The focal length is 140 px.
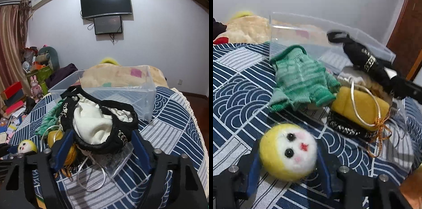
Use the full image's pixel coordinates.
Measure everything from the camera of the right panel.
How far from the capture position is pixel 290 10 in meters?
1.234

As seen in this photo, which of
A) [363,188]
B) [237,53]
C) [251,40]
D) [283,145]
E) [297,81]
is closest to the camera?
[363,188]

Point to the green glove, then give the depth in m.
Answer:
(302, 80), 0.144 m

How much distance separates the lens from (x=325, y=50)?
21.0 cm

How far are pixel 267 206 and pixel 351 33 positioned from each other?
41.7cm

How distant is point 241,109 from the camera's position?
140 mm

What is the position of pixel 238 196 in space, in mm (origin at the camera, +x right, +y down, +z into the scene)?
(-42, 52, 55)

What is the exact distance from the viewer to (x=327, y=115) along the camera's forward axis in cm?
17.3

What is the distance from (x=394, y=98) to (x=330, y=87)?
9.6 cm

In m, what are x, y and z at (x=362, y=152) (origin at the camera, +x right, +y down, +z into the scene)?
(0.056, 0.055, 0.151)

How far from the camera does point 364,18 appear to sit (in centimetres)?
159.5

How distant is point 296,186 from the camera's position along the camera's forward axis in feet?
0.333

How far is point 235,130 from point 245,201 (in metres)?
0.074

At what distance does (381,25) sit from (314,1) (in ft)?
3.890

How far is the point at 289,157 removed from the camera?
3.46 inches

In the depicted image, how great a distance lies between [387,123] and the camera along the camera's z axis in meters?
0.202

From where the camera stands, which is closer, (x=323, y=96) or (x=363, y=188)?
(x=363, y=188)

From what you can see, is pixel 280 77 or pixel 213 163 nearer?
pixel 213 163
